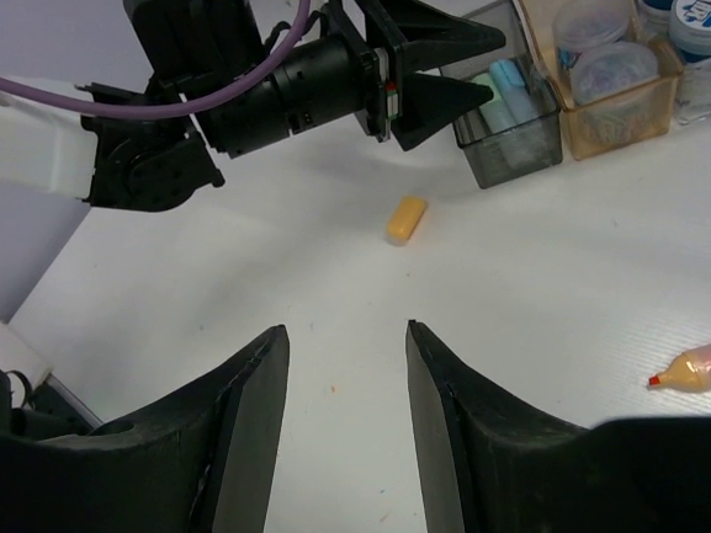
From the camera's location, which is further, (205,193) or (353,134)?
(205,193)

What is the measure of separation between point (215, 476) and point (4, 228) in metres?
0.750

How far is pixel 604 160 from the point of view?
39.4 centimetres

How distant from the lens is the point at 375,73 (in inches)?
12.25

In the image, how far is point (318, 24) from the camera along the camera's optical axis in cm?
31.9

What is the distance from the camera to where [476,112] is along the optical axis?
45.0 centimetres

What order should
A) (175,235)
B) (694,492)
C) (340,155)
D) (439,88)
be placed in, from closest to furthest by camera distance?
1. (694,492)
2. (439,88)
3. (340,155)
4. (175,235)

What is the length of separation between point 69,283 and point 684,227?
0.684 m

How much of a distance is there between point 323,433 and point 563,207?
0.265 meters

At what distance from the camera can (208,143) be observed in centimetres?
33.2

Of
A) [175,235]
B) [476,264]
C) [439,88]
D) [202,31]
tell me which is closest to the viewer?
[202,31]

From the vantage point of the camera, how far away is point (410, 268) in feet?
1.393

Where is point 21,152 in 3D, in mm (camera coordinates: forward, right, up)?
(275, -188, 64)

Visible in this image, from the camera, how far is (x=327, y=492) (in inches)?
14.21

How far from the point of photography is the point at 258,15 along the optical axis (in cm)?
76.9

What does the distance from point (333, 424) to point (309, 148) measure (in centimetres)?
31.6

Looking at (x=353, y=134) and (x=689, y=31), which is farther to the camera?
(x=353, y=134)

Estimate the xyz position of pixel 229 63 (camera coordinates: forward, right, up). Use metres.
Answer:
(0.294, -0.075, 0.122)

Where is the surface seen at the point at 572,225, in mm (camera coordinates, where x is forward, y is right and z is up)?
(379, 171, 32)

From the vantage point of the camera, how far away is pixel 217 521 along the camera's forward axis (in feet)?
0.239

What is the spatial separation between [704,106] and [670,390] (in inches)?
8.72

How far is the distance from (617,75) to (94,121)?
36.3 centimetres

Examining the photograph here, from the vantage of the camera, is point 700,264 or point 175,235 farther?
point 175,235
